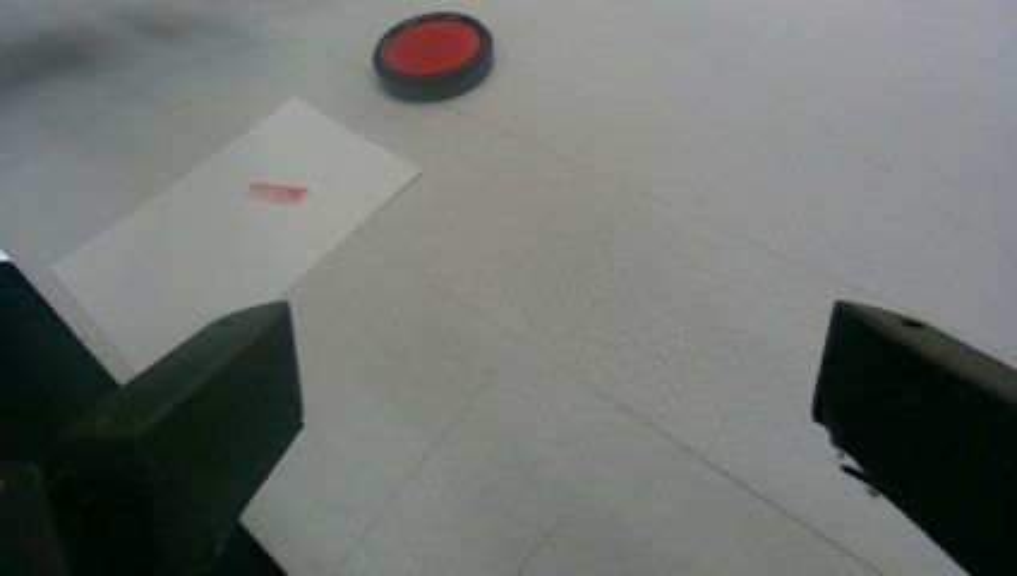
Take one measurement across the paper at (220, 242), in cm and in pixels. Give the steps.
True size ~ 14.5 cm
Edges: (101, 326), (364, 142)
Size in the image = sqrt((364 - 101)**2 + (326 - 142)**2) = 321 px
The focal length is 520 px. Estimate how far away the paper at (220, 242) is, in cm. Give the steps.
Distance from the camera = focal length * true size / size in the image = 520 * 14.5 / 321 = 23.5 cm
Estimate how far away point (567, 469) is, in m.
0.17
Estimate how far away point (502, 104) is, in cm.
28.0
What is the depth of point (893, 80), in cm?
26.1
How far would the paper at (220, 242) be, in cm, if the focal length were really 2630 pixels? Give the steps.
Distance from the camera = focal length * true size / size in the image = 2630 * 14.5 / 321 = 118.8 cm
